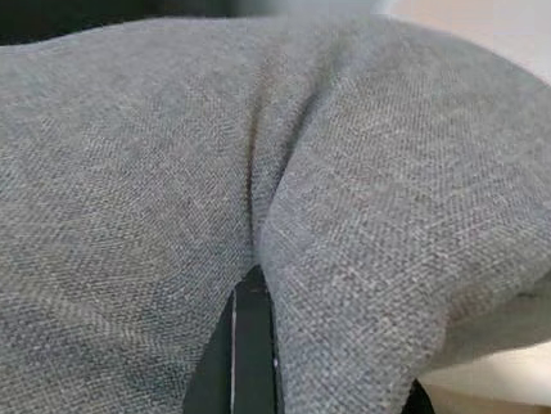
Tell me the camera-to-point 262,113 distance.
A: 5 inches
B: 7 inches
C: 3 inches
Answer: A
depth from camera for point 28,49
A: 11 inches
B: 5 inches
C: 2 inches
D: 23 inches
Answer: B
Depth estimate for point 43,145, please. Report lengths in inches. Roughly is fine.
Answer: 4 inches
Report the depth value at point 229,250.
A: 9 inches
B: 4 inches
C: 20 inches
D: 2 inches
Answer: B
